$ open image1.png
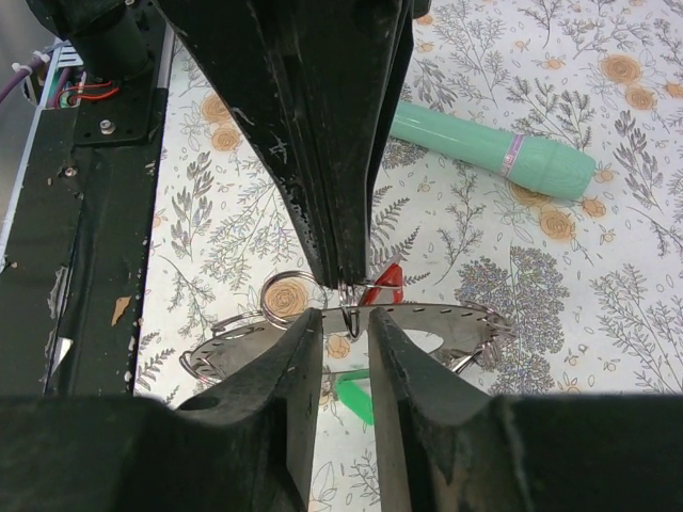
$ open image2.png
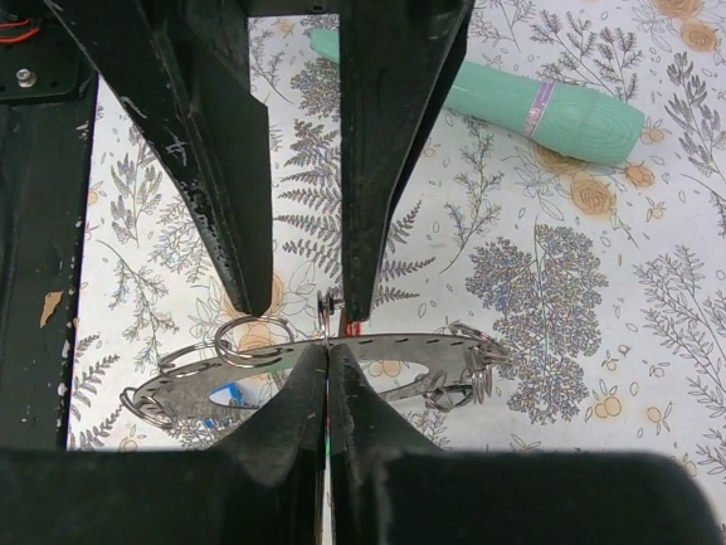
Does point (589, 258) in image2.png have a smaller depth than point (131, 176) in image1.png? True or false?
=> true
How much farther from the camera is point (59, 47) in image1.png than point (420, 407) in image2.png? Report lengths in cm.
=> 17.7 cm
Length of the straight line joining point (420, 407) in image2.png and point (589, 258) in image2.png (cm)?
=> around 15.0 cm
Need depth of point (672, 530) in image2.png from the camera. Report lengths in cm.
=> around 3.1 cm
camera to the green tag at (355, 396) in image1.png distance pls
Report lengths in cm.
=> around 32.8 cm
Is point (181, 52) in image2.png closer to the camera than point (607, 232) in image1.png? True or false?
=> true
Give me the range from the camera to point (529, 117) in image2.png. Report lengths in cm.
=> around 37.1 cm
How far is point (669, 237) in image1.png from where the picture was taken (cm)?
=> around 38.4 cm
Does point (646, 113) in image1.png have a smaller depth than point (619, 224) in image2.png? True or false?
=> false
